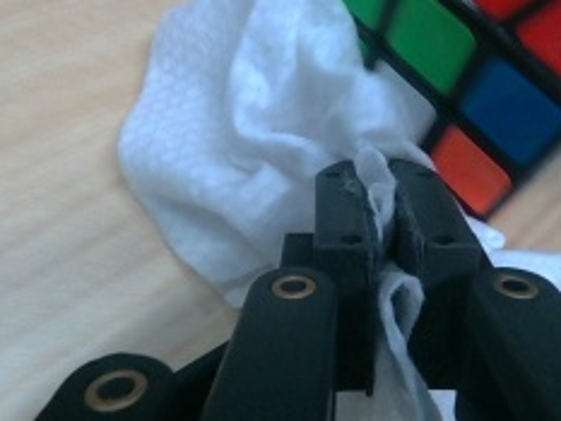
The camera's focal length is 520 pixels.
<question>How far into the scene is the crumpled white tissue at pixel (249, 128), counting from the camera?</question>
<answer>0.100 m.</answer>
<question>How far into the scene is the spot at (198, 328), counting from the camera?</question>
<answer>0.108 m.</answer>
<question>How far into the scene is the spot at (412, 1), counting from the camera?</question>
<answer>0.085 m.</answer>
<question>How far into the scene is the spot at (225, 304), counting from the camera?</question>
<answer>0.107 m.</answer>
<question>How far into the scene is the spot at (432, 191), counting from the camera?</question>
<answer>0.087 m.</answer>
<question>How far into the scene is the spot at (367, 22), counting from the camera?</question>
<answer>0.092 m.</answer>
